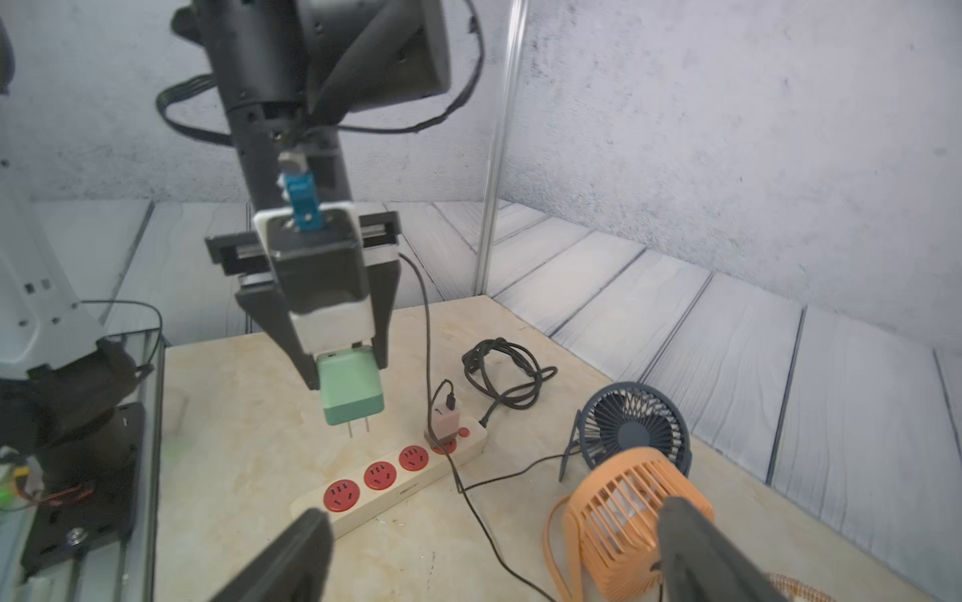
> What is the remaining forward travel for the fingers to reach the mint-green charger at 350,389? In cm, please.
12.0
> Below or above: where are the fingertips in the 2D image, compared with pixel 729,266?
below
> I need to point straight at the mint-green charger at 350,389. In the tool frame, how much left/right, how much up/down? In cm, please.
left by 8.6, then down by 5.1
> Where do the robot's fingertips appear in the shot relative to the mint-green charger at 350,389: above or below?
below
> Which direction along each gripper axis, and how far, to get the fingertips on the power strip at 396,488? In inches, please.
left by 3.6, then down by 9.1, then forward by 7.6
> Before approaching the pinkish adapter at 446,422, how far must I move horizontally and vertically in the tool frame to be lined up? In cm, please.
left by 4.0, then down by 20.1
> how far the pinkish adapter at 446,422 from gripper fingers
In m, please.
0.329
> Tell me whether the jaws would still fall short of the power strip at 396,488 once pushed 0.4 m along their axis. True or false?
false
